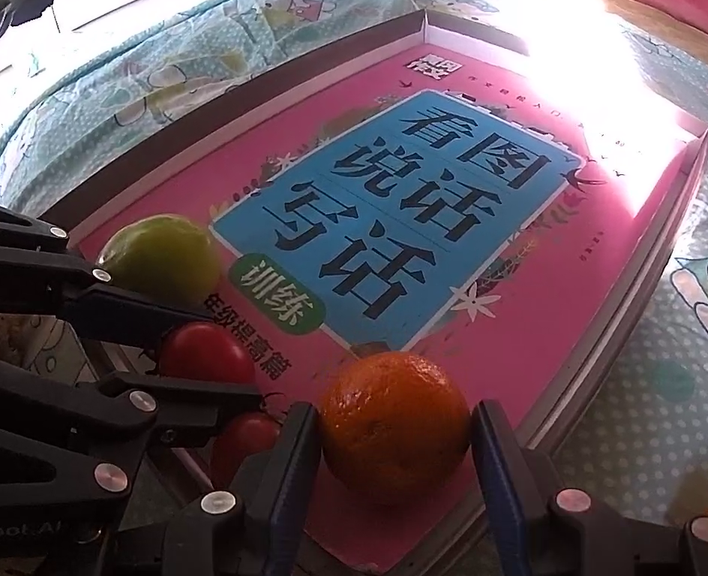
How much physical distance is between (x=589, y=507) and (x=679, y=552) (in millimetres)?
21

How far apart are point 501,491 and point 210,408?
0.080 metres

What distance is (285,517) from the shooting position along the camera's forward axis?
8.0 cm

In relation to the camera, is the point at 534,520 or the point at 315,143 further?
the point at 315,143

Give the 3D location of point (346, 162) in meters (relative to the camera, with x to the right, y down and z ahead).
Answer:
(-0.005, -0.063, 0.226)

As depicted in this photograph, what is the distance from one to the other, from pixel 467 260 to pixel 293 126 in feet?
0.443

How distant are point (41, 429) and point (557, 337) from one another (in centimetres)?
16.1

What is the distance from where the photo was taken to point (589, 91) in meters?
0.249

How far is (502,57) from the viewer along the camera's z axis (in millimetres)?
280

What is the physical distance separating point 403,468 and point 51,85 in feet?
1.547

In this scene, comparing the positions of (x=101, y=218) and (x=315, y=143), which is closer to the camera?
(x=101, y=218)

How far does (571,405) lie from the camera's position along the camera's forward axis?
0.115 metres

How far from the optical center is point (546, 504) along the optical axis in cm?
7.3

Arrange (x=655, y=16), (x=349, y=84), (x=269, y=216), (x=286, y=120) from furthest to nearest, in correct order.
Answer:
1. (x=655, y=16)
2. (x=349, y=84)
3. (x=286, y=120)
4. (x=269, y=216)

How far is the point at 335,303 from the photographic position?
175mm

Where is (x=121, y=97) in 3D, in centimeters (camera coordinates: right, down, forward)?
(-18.2, -14.6, 30.3)

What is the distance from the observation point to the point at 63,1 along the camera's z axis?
2.494ft

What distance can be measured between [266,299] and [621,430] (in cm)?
14.2

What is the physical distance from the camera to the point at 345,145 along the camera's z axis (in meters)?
0.237

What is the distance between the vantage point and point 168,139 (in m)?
0.222

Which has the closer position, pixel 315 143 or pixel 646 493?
pixel 646 493

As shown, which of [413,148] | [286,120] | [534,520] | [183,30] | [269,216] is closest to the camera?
[534,520]

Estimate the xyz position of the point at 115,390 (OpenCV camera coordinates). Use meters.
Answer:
(-0.059, 0.025, 0.101)
